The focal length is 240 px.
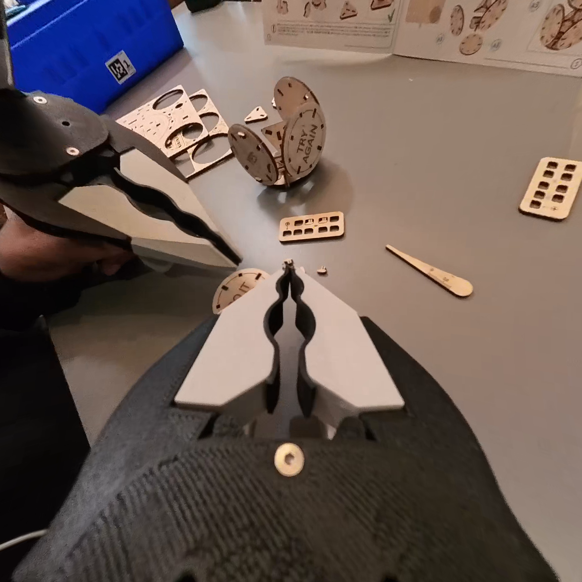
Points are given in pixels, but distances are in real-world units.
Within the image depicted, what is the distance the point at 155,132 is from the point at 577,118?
438 millimetres

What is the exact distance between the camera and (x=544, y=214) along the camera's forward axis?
0.160m

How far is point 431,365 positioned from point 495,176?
156 millimetres

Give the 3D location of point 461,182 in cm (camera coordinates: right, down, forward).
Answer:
(13.3, -8.5, 19.0)

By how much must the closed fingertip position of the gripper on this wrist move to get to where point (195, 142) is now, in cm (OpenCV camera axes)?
(-11.5, -16.5, 14.1)

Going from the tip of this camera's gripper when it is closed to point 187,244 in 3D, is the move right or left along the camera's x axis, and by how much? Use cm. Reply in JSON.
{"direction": "left", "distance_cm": 6.5}

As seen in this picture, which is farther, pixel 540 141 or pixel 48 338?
pixel 48 338

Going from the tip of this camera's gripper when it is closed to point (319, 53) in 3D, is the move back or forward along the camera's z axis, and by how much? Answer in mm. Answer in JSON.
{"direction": "forward", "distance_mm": 182}

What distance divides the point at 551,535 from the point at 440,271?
5.10 inches

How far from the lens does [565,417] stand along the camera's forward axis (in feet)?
0.384

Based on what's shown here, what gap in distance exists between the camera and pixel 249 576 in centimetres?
3.7

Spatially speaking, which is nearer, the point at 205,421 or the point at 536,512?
the point at 205,421

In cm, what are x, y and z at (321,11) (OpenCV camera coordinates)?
(3.6, -33.4, 29.2)

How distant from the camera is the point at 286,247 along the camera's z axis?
8.03 inches

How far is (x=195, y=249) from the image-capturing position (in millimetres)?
157

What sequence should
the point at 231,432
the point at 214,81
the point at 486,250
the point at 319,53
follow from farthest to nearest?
the point at 214,81 > the point at 319,53 > the point at 486,250 > the point at 231,432

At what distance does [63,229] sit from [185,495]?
0.495 feet

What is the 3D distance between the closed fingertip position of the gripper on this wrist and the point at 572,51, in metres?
0.302

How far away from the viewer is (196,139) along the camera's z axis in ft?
0.966

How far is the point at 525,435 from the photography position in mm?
118

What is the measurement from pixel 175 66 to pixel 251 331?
586 millimetres

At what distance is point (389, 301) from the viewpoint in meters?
0.163

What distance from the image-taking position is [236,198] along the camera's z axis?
0.806 ft

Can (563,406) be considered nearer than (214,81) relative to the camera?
Yes

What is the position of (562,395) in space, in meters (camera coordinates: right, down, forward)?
(0.134, 0.052, 0.121)

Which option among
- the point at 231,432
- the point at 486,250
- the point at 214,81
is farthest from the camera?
the point at 214,81

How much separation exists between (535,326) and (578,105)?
0.200m
